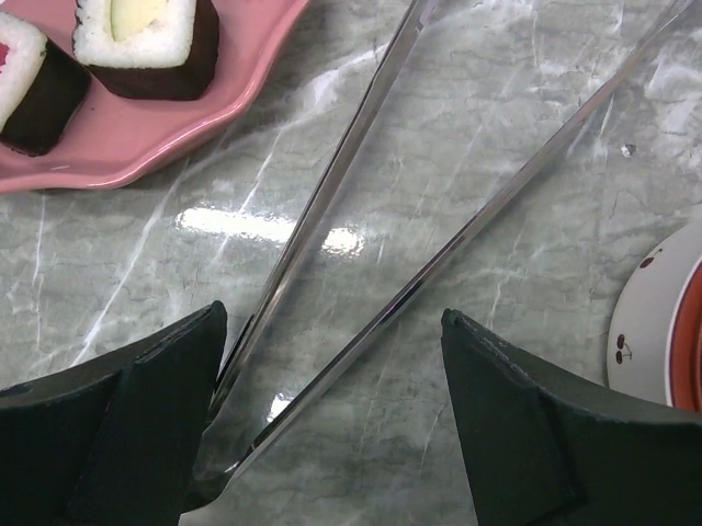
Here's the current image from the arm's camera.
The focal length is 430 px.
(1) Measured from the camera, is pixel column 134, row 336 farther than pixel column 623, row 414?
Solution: yep
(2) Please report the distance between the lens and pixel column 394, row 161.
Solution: The estimated depth of pixel column 394, row 161 from the camera is 168 mm.
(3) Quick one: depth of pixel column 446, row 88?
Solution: Looking through the camera, pixel column 446, row 88 is about 170 mm away.
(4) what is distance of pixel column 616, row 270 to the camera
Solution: The camera is separated from pixel column 616, row 270 by 160 mm.
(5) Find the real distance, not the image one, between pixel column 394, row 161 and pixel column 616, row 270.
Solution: Pixel column 394, row 161 and pixel column 616, row 270 are 94 mm apart.
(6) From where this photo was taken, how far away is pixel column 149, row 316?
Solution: In camera coordinates, pixel column 149, row 316 has a depth of 165 mm.
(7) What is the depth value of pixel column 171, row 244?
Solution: Seen from the camera, pixel column 171, row 244 lies at a depth of 168 mm.
